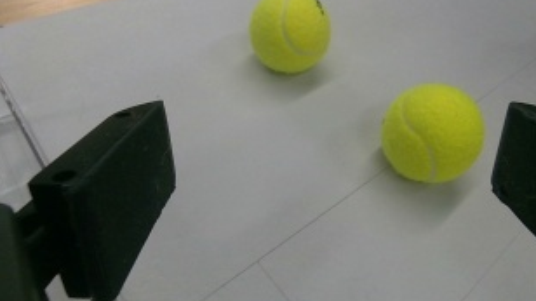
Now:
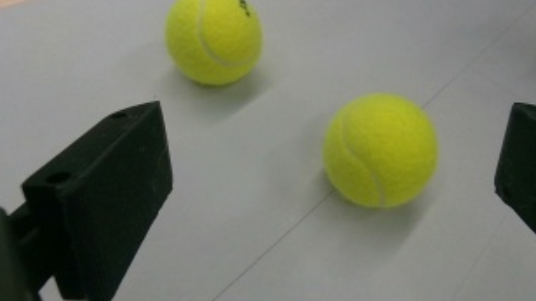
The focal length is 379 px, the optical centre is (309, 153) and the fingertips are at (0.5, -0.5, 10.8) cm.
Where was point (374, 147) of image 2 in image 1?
[431, 123]
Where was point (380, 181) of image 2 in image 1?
[433, 153]
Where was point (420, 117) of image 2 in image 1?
[470, 105]
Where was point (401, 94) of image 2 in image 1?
[454, 86]
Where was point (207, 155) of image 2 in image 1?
[277, 129]
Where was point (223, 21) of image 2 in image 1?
[302, 16]
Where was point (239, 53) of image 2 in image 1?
[312, 44]
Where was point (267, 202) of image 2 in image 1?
[328, 171]
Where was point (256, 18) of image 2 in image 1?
[328, 16]
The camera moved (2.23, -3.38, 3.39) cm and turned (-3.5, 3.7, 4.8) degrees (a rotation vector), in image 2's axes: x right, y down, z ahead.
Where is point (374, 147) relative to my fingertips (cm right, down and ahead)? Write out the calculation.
In image 1: (431, 123)
Lens distortion: small
With the camera's turn undone = (431, 123) rotated by (3.5, -3.7, -4.8) degrees = (401, 91)
Shift in y = 91 − 147 = -56 px
Pixels from centre = 91 − 153 = -62 px
Depth = (focal length × move down − pixels from centre × move ahead) ÷ shift = (379 × (-3.38) − (-62) × 3.39) ÷ (-56) = (-1281.02 − (-210.18)) ÷ (-56) = -1070.84 ÷ (-56) = 19.1 cm
Right of the camera = (x − centre x) × depth ÷ focal length = (374 − 309) × 19.1 ÷ 379 = 3.3 cm
Down from the camera = (y − centre y) × depth ÷ focal length = (147 − 153) × 19.1 ÷ 379 = -0.3 cm
Offset = (right, down, depth) − fingertips = (3.3, -0.3, 19.1) − (0.5, -0.5, 10.8) = (2.8, 0.2, 8.3) cm
Is that point where the fingertips would close? no
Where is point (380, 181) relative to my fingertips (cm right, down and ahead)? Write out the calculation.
In image 1: (433, 153)
Lens distortion: small
With the camera's turn undone = (433, 153) rotated by (3.5, -3.7, -4.8) degrees = (405, 121)
Shift in y = 121 − 181 = -60 px
Pixels from centre = 121 − 153 = -32 px
Depth = (focal length × move down − pixels from centre × move ahead) ÷ shift = (379 × (-3.38) − (-32) × 3.39) ÷ (-60) = (-1281.02 − (-108.48)) ÷ (-60) = -1172.54 ÷ (-60) = 19.5 cm
Right of the camera = (x − centre x) × depth ÷ focal length = (380 − 309) × 19.5 ÷ 379 = 3.7 cm
Down from the camera = (y − centre y) × depth ÷ focal length = (181 − 153) × 19.5 ÷ 379 = 1.4 cm
Offset = (right, down, depth) − fingertips = (3.7, 1.4, 19.5) − (0.5, -0.5, 10.8) = (3.2, 1.9, 8.7) cm
Is that point where the fingertips would close? no
